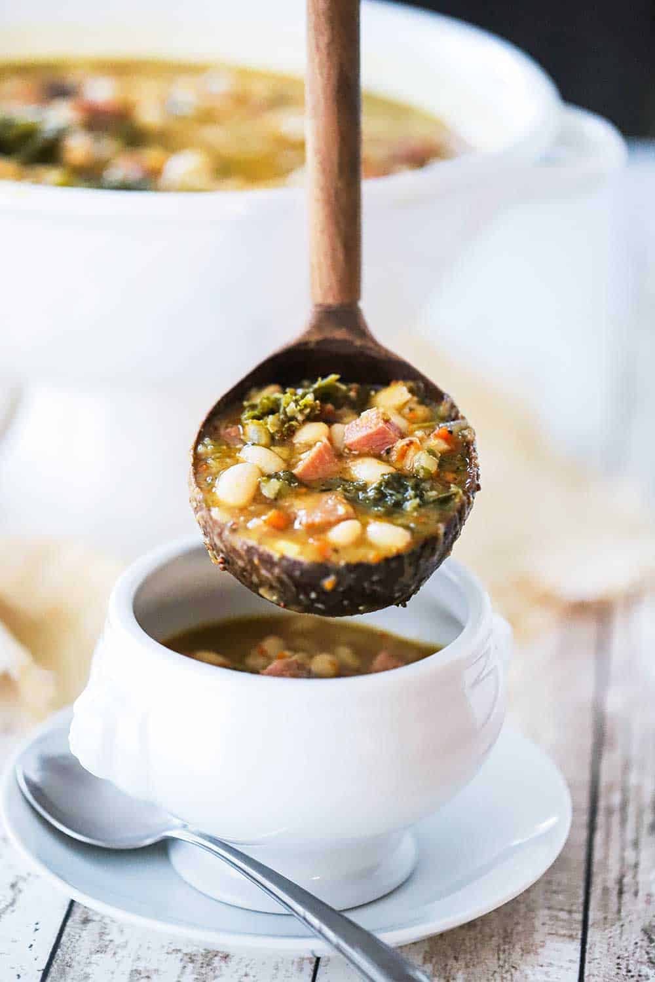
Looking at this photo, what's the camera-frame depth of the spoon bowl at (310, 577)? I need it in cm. ~56.6 centimetres
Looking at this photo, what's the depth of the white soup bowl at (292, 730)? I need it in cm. ~57.3 centimetres
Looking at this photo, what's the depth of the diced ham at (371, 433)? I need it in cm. ~60.9 centimetres
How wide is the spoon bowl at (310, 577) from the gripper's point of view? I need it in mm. ~82 millimetres
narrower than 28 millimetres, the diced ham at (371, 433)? yes
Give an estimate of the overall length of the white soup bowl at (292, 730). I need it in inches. ~4.7 inches
